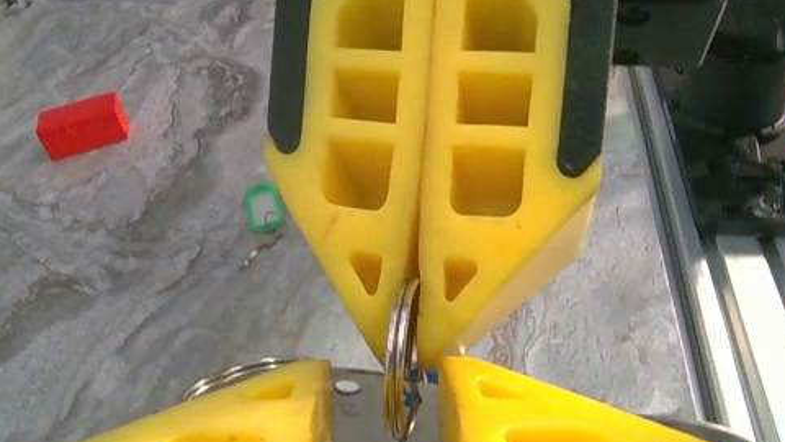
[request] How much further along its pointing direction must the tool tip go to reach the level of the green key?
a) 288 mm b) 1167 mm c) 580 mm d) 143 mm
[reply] a) 288 mm
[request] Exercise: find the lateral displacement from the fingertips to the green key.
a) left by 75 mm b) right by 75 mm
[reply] a) left by 75 mm
